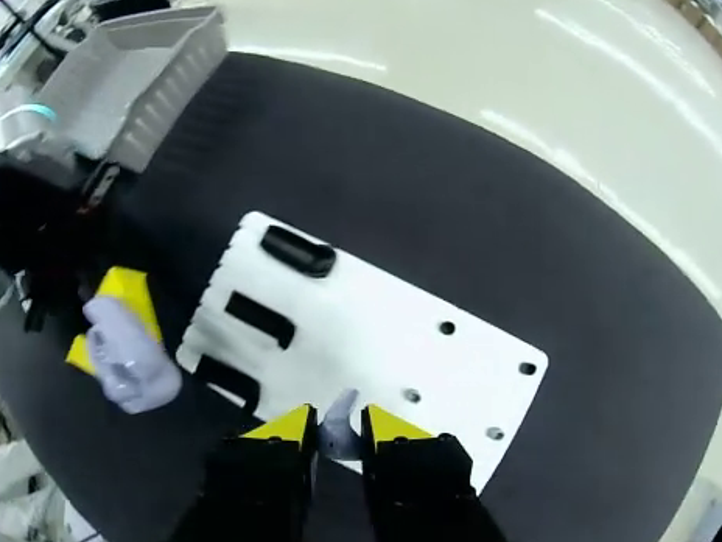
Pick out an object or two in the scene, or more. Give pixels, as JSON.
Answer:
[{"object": "earbud", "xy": [335, 425]}]

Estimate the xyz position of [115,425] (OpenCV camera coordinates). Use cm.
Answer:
(-26.0, 16.1, 24.9)

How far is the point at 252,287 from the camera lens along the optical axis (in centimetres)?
26.9

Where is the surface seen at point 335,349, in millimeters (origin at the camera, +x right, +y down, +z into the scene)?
(-20, 62, 255)

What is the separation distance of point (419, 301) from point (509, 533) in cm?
24.1

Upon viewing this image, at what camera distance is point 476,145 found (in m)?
0.293

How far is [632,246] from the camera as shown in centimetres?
26.2

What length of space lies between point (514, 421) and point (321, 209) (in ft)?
0.811

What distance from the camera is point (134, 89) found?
1.158ft

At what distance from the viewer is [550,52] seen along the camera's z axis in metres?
0.329

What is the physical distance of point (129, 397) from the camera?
0.107m

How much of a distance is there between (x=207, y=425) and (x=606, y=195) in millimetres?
464

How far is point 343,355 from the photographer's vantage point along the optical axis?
25.4 cm

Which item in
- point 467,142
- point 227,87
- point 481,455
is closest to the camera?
point 481,455

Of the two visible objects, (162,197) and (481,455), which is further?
(162,197)

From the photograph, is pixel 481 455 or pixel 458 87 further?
pixel 458 87

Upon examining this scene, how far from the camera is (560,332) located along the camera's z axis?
0.250 meters

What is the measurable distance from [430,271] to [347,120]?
170 mm
